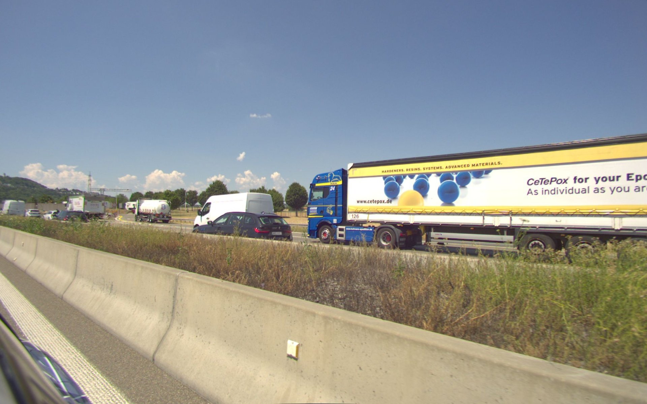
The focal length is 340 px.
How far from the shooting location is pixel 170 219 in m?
49.1

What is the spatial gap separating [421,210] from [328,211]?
16.5ft

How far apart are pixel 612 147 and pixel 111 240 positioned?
14.1 metres

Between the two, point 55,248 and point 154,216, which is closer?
point 55,248

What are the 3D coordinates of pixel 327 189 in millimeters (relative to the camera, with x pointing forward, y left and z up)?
(17736, -447, 593)

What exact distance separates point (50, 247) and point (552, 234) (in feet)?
46.7

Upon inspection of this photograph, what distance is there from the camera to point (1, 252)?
1061cm

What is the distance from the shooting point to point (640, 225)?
32.0 feet

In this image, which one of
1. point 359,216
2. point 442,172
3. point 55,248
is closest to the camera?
point 55,248

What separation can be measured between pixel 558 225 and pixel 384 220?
643 cm

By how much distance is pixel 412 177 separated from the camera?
47.3 ft

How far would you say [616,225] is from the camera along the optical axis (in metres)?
10.2

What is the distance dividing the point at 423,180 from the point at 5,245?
49.3ft

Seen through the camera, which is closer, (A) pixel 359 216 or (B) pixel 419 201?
(B) pixel 419 201

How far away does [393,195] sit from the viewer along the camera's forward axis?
15.0m

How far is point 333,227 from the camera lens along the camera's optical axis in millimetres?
16889

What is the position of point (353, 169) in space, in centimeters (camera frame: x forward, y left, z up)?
(1668, -176, 153)

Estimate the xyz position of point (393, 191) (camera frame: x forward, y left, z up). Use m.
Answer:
(15.01, -3.33, 0.43)

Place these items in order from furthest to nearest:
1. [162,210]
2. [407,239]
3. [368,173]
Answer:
[162,210] → [368,173] → [407,239]

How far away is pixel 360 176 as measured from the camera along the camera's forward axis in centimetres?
1614

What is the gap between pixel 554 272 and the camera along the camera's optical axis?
8.95 meters

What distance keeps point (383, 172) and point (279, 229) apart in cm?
700
